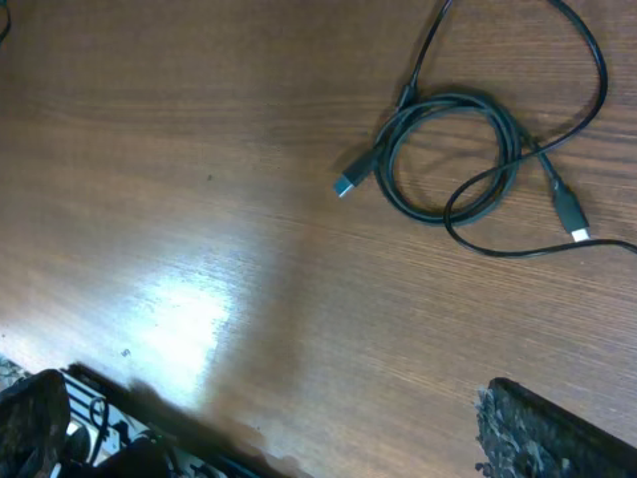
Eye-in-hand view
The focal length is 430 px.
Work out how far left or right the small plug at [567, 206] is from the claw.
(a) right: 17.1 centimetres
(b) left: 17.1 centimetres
a

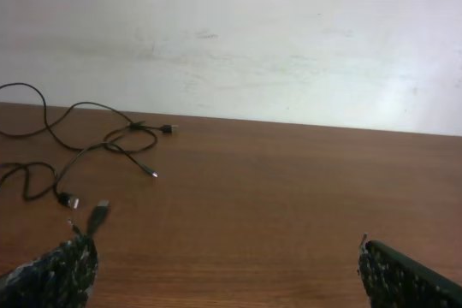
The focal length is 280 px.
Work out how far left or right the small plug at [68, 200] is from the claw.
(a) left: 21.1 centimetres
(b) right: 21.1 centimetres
a

